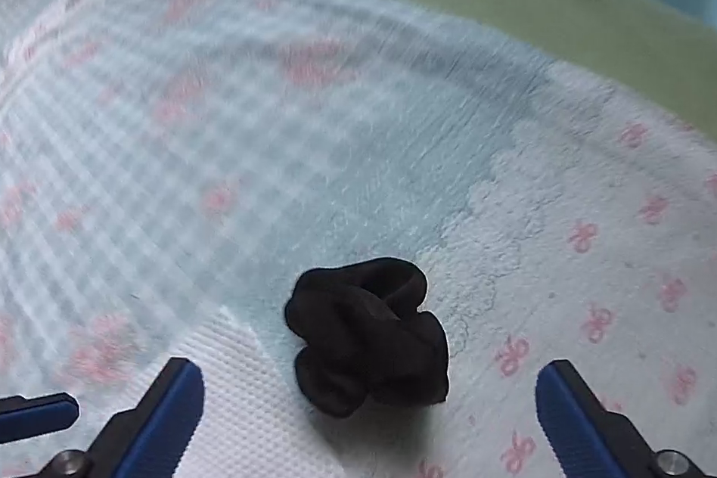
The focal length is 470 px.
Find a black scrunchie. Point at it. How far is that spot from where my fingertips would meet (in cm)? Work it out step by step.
Where the fingertips would meet: pixel (370, 369), depth ~ 12.9 cm
Black scrunchie: pixel (370, 349), depth ~ 13.8 cm
Ahead = object depth - fingertip depth = 13.8 - 12.9 = 0.9 cm
Right of the fingertips ~ 0.0 cm
Down from the fingertips ~ -0.4 cm
Distance = sqrt(ahead**2 + right**2 + down**2) = sqrt(0.9**2 + 0.0**2 + (-0.4)**2) = 1.0 cm
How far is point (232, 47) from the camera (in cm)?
28.6
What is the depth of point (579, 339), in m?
0.172
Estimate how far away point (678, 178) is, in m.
0.185
